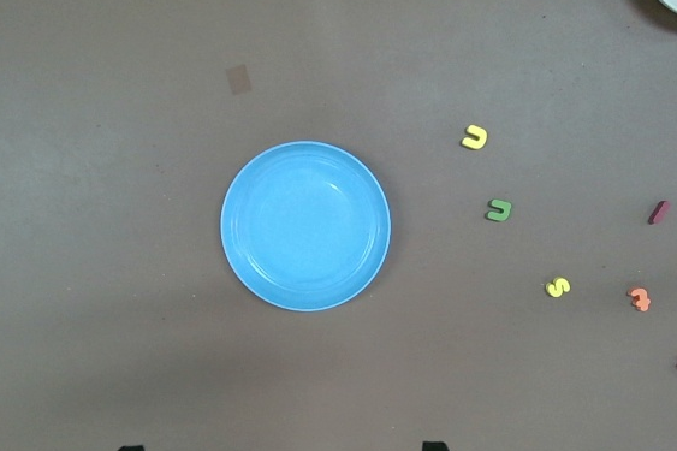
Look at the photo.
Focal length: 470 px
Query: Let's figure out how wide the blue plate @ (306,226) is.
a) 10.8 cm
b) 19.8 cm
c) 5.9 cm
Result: b
